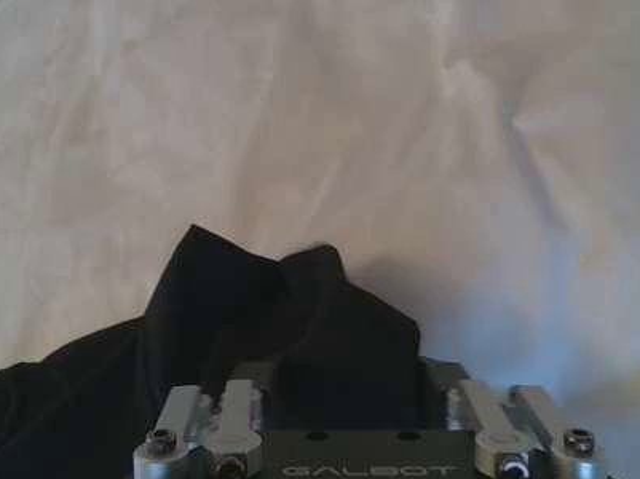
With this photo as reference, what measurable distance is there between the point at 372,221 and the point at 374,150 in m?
0.06

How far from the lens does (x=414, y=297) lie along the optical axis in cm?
25.2

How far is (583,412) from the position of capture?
0.20m

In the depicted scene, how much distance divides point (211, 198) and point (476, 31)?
179 mm

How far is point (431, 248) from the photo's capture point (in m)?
0.26

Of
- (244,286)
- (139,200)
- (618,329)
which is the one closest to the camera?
(618,329)

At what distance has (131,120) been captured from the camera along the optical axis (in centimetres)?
48.0

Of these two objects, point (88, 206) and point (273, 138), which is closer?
point (273, 138)

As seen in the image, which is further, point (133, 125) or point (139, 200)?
point (133, 125)

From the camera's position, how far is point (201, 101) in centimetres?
44.2

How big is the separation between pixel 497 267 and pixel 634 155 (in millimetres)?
65

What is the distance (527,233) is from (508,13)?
0.15 m

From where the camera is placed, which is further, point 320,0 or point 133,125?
point 133,125

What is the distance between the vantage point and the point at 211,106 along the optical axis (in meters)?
0.43

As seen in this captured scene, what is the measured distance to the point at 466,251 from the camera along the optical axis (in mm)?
248

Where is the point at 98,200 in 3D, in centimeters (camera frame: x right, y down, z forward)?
(-15.9, -2.8, 44.6)

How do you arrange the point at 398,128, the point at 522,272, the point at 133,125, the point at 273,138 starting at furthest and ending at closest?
1. the point at 133,125
2. the point at 273,138
3. the point at 398,128
4. the point at 522,272

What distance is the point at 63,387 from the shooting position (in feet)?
1.15

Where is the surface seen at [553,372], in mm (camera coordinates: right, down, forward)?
(78, 45, 211)

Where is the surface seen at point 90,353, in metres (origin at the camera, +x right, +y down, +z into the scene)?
(-0.130, 0.065, 0.353)

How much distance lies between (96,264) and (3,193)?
175 millimetres

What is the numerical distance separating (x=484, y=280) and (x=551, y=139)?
0.217 feet

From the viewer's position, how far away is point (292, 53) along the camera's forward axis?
0.42m
